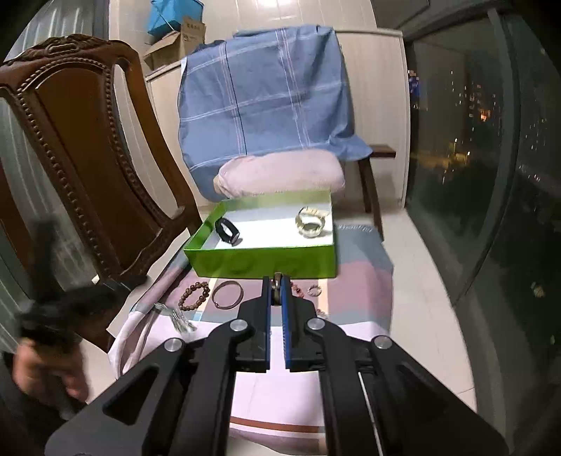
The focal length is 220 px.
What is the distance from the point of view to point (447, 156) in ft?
2.28

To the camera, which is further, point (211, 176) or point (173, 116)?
point (173, 116)

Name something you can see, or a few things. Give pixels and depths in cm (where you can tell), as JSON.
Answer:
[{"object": "wooden bead bracelet", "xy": [194, 296]}, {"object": "pale watch", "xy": [310, 225], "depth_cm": 46.7}, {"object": "black watch", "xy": [228, 232], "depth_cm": 52.3}, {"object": "cloth-covered table", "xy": [354, 281], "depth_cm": 33.6}, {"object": "small sparkly ring", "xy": [315, 290]}, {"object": "metal bangle", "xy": [227, 295]}]

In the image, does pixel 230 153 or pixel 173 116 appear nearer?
pixel 230 153

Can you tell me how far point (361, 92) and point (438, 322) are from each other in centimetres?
113.3

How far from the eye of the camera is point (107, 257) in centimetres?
27.9

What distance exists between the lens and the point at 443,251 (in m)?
0.78

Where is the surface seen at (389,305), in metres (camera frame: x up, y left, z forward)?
(-0.133, -0.193, 0.320)

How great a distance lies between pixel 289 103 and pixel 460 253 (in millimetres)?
1073

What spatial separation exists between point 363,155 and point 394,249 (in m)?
0.49

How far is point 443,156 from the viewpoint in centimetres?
73.4

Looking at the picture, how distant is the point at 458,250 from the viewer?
2.151 feet

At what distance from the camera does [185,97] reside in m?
1.00

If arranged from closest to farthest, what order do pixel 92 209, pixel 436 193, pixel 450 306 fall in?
1. pixel 92 209
2. pixel 450 306
3. pixel 436 193

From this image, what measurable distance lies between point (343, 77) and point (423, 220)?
2.861 ft

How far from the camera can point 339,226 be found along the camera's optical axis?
1.551 feet

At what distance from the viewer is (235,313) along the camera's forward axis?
0.33 metres

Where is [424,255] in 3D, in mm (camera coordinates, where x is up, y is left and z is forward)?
(-138, -735, 895)
